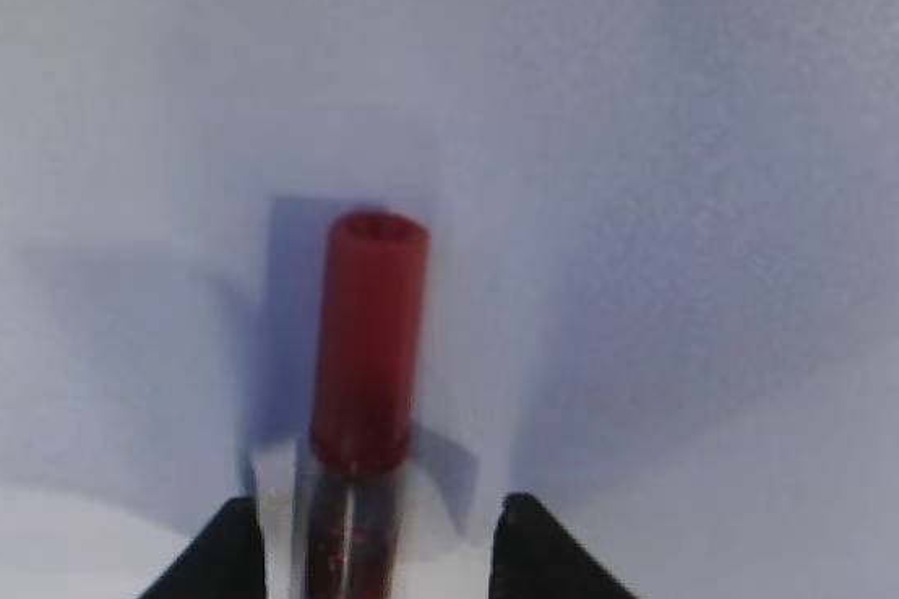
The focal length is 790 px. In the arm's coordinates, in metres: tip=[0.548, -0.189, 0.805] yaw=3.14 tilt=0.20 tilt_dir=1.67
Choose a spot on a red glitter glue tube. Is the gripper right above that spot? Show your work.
Red glitter glue tube: at (349, 495)
Going straight down, the gripper lands at: (375, 518)
Gap right in the image ≈ -0.004 m
Gap up in the image ≈ 0.011 m
Image right, in the arm's axes = (cos(yaw), sin(yaw)) = (cos(3.14), sin(3.14)) = (-1.000, 0.002)
Image up, in the arm's axes = (-sin(yaw), cos(yaw)) = (-0.002, -1.000)
Move = gap right × image right + gap up × image up = -0.004 × (-1.000, 0.002) + 0.011 × (-0.002, -1.000) = (0.004, -0.011) m
Target = tip + move = (0.548, -0.189) + (0.004, -0.011) = (0.552, -0.200) m
Distance to move = √(0.004² + (-0.011)²) = 0.012 m
Lined up (within 0.02 m)? 0.012 < 0.02, so yes
